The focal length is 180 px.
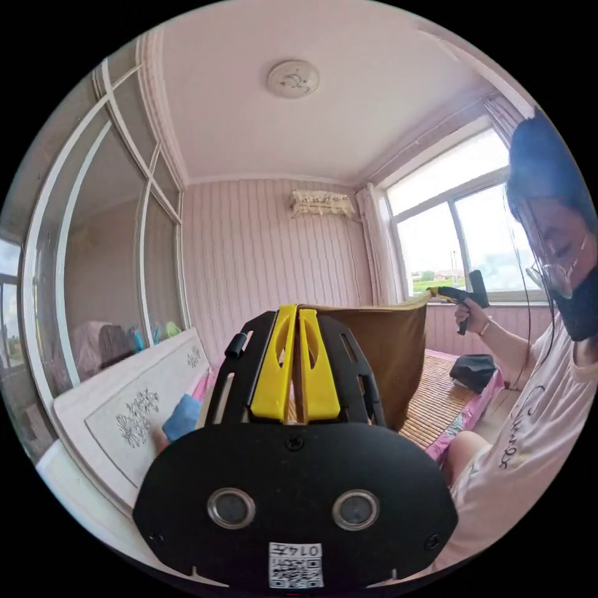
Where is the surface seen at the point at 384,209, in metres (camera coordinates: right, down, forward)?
(1.579, -1.800, 2.817)

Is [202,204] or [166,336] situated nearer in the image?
[166,336]

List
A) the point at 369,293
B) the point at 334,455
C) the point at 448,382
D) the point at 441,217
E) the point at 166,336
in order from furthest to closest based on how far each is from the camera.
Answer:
1. the point at 369,293
2. the point at 441,217
3. the point at 166,336
4. the point at 448,382
5. the point at 334,455

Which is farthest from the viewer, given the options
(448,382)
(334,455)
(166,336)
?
(166,336)

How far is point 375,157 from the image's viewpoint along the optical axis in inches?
86.42

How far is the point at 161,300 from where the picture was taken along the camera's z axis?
1.544 m

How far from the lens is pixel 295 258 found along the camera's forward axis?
2676 millimetres

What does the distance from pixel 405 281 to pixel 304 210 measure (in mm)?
2105

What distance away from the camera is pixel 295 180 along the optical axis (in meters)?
2.652

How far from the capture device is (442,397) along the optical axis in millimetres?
932

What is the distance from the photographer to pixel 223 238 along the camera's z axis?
2.315m

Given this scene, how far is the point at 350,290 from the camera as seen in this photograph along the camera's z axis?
3.012m

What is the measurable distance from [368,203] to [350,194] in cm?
44.6

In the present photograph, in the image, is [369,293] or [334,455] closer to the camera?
[334,455]

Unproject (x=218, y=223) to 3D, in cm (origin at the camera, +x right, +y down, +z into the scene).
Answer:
(-121.3, -120.8, 227.5)

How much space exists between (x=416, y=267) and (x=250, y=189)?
3.098m

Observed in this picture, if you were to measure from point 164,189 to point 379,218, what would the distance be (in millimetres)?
3338

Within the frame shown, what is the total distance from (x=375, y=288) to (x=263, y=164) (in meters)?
2.790

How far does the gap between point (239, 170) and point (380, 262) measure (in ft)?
9.137

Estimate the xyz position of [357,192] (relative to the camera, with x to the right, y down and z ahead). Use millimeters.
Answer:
(1170, -2296, 3041)

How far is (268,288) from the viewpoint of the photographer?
2562 millimetres

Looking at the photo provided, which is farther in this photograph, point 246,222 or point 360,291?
point 360,291

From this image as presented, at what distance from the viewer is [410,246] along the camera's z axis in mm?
2713
